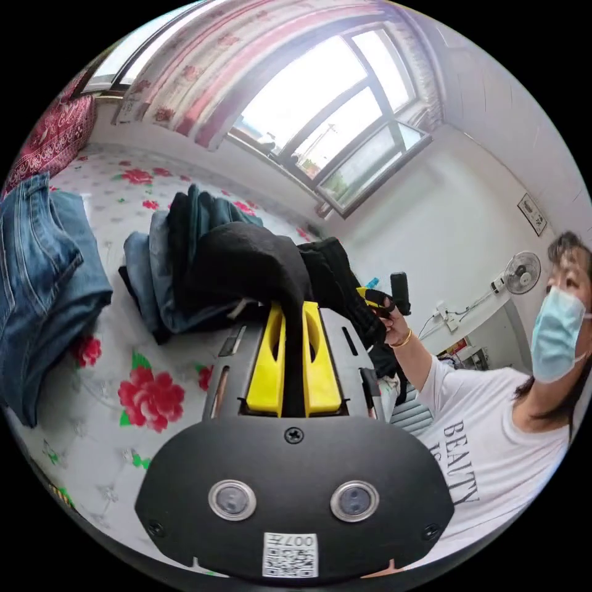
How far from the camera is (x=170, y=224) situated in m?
0.262

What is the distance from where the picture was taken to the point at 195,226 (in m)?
0.257

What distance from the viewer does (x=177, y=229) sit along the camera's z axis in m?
0.254

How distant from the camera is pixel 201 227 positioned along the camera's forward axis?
0.869ft

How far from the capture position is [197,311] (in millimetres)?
312
